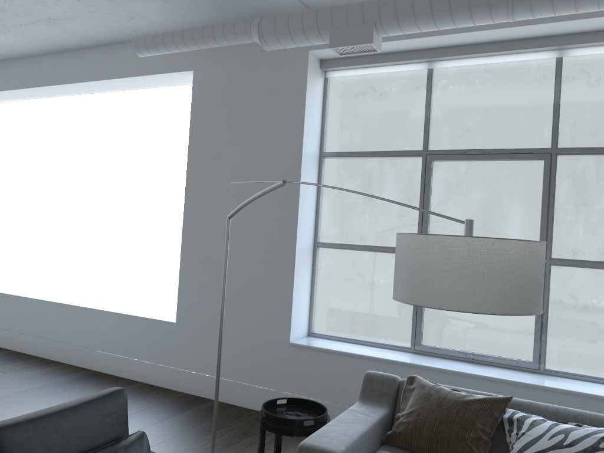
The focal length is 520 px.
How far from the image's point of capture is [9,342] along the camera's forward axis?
5699 millimetres

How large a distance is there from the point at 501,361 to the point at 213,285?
2.37 meters

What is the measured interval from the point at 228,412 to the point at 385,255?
13385 millimetres

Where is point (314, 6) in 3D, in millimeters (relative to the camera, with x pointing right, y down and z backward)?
(98, -1707, -4052)

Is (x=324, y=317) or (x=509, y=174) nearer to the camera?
(x=324, y=317)

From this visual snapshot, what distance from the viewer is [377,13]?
3.20 m

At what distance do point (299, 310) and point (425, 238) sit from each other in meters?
2.94

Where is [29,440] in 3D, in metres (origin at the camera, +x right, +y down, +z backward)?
(-1.00, 0.79, -1.92)

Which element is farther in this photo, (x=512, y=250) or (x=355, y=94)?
(x=355, y=94)

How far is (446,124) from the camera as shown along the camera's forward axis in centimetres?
1841

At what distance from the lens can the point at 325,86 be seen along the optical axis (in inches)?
177

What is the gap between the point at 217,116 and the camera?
4.58 m

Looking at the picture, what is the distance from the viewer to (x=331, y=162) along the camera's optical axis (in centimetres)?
1671

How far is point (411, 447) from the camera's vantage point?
2.58m

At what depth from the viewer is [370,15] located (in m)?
3.22

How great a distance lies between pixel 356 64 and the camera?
4.26 metres

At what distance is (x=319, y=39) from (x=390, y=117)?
14895 mm

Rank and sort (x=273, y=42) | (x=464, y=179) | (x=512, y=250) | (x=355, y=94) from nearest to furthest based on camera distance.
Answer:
1. (x=512, y=250)
2. (x=273, y=42)
3. (x=355, y=94)
4. (x=464, y=179)

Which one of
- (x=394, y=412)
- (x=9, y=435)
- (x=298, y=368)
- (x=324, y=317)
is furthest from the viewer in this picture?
(x=324, y=317)

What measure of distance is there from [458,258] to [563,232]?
19.1 metres

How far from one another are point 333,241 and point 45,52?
11.5 metres

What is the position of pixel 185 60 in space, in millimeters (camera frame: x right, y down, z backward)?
(-1065, -1518, -4782)
